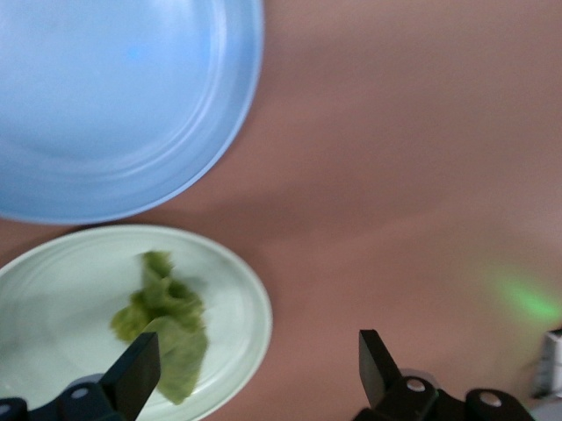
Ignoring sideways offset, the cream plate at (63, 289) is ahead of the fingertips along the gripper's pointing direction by 0.066 m.
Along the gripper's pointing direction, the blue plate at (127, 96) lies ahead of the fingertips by 0.042 m.
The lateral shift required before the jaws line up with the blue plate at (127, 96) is 0.076 m to the left.
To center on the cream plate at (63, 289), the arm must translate left.
